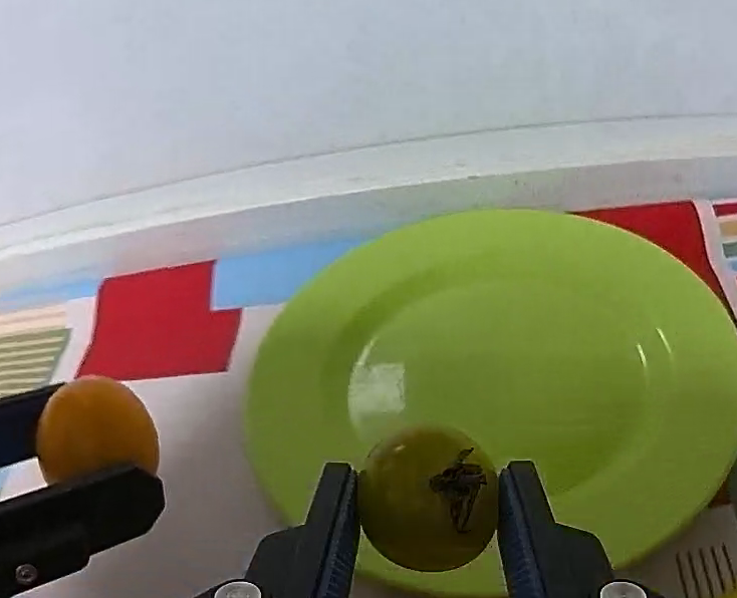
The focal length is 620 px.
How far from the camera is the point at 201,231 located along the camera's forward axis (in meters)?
0.370

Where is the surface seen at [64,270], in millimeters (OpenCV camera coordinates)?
(-213, -21, 395)

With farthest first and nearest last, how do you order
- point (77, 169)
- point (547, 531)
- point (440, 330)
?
point (77, 169) > point (440, 330) > point (547, 531)

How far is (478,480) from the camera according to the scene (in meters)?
0.112

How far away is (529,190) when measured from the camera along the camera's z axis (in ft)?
1.113

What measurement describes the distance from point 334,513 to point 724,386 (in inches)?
7.64

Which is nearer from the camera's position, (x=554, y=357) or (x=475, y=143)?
(x=554, y=357)

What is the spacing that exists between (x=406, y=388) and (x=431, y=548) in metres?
0.169

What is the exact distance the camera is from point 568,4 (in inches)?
11.15

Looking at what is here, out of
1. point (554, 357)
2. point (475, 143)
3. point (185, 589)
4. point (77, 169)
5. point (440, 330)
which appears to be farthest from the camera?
point (77, 169)

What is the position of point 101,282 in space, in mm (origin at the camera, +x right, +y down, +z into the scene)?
(-180, -12, 390)

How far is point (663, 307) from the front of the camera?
0.882 feet

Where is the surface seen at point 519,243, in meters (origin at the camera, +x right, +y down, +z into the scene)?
(0.081, -0.030, 0.324)

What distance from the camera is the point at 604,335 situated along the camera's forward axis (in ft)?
0.902

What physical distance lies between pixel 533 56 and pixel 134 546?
0.312m

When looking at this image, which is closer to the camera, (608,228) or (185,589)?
(185,589)

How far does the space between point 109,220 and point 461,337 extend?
246mm

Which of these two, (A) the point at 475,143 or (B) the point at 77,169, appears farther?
(B) the point at 77,169

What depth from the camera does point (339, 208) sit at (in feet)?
1.165

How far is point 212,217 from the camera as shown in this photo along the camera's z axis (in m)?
0.364

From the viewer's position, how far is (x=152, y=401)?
31.3 centimetres

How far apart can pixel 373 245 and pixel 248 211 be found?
80 millimetres

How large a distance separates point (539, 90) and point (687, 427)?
0.197 metres
